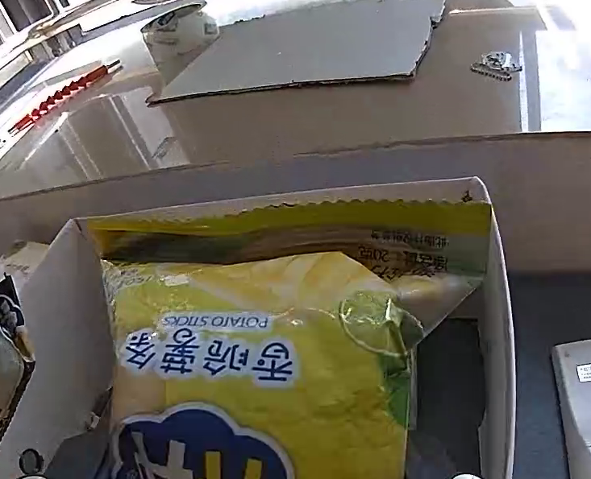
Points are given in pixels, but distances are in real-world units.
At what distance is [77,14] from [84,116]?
36.1cm

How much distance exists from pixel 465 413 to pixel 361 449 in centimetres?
23.3

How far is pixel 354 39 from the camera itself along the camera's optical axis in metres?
0.444

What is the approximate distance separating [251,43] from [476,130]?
1.044ft

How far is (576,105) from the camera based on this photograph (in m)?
0.283

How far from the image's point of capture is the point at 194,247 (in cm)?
11.9

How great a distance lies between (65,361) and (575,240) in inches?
14.87

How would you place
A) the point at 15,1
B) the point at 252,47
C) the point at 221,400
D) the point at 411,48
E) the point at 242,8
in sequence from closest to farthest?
1. the point at 221,400
2. the point at 411,48
3. the point at 252,47
4. the point at 242,8
5. the point at 15,1

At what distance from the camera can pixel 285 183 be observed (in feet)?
1.117

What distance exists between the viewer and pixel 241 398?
8.2 cm

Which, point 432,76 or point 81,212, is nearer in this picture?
point 432,76

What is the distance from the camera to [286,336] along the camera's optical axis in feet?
0.285

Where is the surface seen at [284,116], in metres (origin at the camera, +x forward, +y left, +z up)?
(0.373, 0.008, 0.094)

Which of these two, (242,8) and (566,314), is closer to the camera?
(566,314)

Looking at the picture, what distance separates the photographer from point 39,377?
30.0cm

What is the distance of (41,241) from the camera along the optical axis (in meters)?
0.463

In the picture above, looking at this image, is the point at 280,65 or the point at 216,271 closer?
the point at 216,271

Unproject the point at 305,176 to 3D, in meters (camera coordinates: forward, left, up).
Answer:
(0.333, -0.007, 0.042)

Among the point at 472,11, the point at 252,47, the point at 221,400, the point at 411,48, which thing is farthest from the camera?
the point at 252,47

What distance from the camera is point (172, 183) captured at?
1.214 ft

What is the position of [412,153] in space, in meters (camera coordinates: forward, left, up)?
(0.303, -0.074, 0.054)

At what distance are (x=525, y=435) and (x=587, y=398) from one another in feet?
0.145

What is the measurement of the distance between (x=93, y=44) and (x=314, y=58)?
0.628 meters
